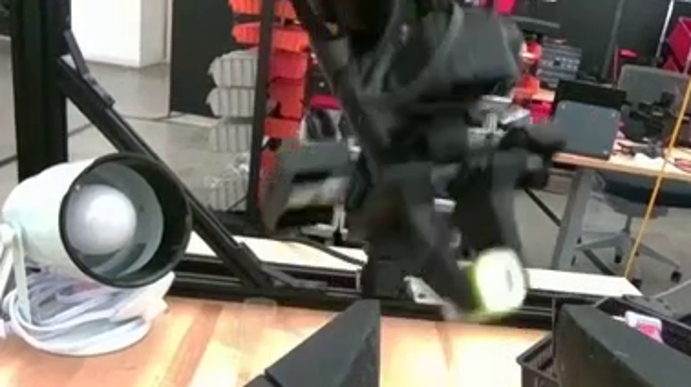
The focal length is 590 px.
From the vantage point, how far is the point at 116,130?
1.974 ft

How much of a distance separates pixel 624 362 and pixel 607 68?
5078 millimetres

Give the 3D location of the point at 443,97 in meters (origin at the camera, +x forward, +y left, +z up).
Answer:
(0.296, -0.050, 0.048)

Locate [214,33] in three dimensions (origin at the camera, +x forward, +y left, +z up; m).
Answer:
(4.186, 0.874, 1.085)

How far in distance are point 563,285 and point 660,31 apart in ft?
14.886

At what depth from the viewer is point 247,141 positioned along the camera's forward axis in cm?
269.9

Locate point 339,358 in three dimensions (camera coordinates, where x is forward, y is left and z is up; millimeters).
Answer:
(78, 1, -22)

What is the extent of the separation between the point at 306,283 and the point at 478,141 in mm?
394

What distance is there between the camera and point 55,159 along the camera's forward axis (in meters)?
0.607

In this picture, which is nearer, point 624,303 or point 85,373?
point 85,373

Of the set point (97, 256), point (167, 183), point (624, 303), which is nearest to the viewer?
point (97, 256)

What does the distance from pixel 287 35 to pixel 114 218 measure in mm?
2107

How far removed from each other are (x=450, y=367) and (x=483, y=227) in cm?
30.4

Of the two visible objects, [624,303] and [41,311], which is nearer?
[41,311]

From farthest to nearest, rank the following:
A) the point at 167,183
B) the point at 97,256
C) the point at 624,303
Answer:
the point at 624,303, the point at 167,183, the point at 97,256

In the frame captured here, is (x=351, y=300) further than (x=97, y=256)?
Yes

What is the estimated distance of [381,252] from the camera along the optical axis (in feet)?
1.050

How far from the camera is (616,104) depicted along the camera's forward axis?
6.784ft

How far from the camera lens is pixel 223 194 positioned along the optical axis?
9.106ft

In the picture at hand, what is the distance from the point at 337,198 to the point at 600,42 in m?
4.866

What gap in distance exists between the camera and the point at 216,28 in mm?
4168

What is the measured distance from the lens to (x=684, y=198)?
2674 millimetres

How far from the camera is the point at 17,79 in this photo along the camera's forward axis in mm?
582
